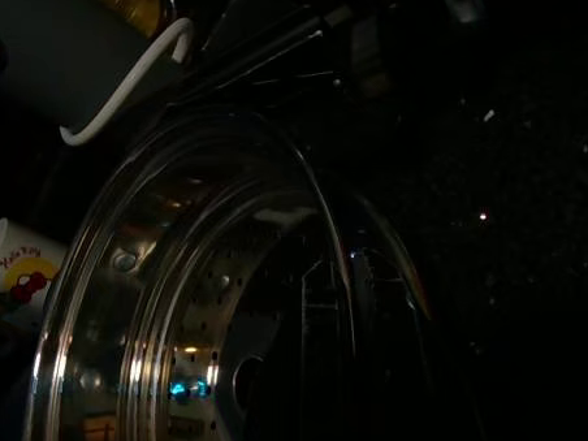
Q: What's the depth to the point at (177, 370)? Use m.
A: Its depth is about 0.200 m.
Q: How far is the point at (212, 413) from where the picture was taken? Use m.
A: The camera is 0.193 m from the point at (212, 413).
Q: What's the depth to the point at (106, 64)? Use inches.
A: Around 17.6 in.
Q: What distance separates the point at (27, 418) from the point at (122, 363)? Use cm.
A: 3.5 cm or so.
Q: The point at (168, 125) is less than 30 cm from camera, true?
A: Yes.
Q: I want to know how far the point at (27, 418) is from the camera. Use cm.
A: I'd estimate 18.5 cm.
